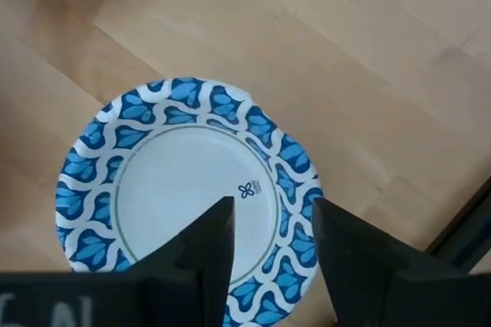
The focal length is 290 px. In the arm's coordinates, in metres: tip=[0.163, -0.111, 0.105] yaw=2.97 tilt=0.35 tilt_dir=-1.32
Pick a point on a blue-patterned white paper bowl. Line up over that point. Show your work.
Blue-patterned white paper bowl: pixel (181, 145)
Where the gripper would land: (283, 186)
Gap right in the image ≈ -0.073 m
Gap up in the image ≈ 0.026 m
Image right, in the arm's axes = (cos(yaw), sin(yaw)) = (cos(2.97), sin(2.97)) = (-0.985, 0.171)
Image up, in the arm's axes = (-sin(yaw), cos(yaw)) = (-0.171, -0.985)
Move = gap right · image right + gap up · image up = -0.073 · (-0.985, 0.171) + 0.026 · (-0.171, -0.985) = (0.067, -0.038) m
New position = tip + move = (0.163, -0.111) + (0.067, -0.038) = (0.230, -0.149) m
Distance to move = √(0.067² + (-0.038)²) = 0.077 m
Already lined up (within 0.02 m)? 0.077 ≥ 0.02, so no
